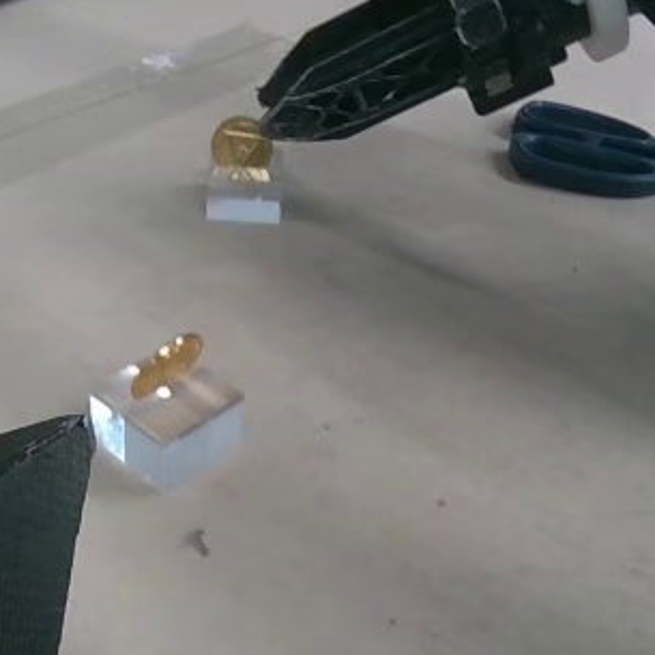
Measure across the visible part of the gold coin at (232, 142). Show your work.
Real size ≈ 2.2 cm
Opposite edges: (211, 142), (271, 142)
Apparent size = 271 − 211 = 60 px
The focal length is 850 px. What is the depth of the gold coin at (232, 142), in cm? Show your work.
Distance = focal length × real size / apparent size = 850 × 2.2 / 60 = 31.2 cm
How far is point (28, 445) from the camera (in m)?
0.086
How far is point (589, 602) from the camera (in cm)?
20.7
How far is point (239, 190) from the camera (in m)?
0.321
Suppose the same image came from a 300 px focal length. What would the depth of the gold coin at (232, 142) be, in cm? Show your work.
Distance = focal length × real size / apparent size = 300 × 2.2 / 60 = 11.0 cm
